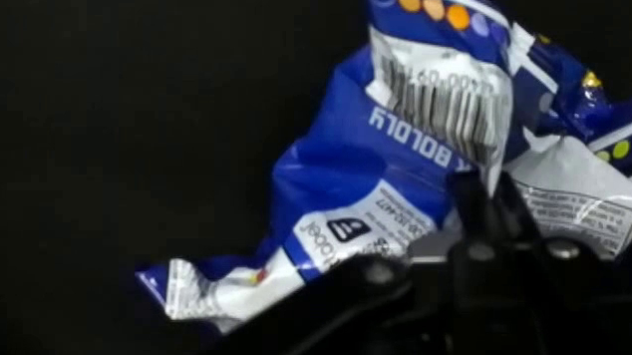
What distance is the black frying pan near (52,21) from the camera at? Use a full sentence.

Relative to the camera, the black frying pan near (52,21) sits at a depth of 20.5 cm.

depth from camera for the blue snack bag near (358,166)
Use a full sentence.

Along the camera's viewing axis, the blue snack bag near (358,166) is 17.6 cm out.

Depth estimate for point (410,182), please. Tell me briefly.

The camera is separated from point (410,182) by 17.1 cm.

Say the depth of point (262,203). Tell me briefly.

Measured from the camera, point (262,203) is 23.9 cm away.

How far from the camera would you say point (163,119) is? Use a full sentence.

The distance from the camera to point (163,119) comes out to 22.2 cm.

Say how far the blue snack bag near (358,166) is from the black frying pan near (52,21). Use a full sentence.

The actual distance between the blue snack bag near (358,166) and the black frying pan near (52,21) is close to 9.8 cm.

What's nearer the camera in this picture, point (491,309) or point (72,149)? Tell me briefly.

Depth-wise, of point (491,309) and point (72,149), the nearer is point (491,309).

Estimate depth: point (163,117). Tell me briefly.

Point (163,117) lies at roughly 22.2 cm from the camera.

